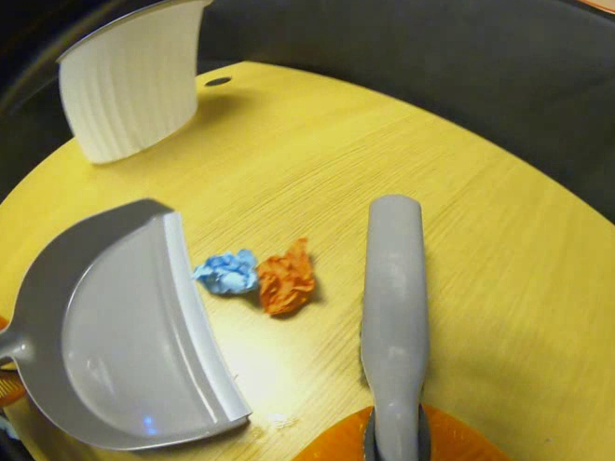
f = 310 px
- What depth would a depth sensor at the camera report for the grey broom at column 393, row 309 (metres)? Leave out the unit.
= 0.116
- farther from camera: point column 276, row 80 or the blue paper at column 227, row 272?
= point column 276, row 80
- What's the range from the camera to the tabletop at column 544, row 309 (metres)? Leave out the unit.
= 0.176
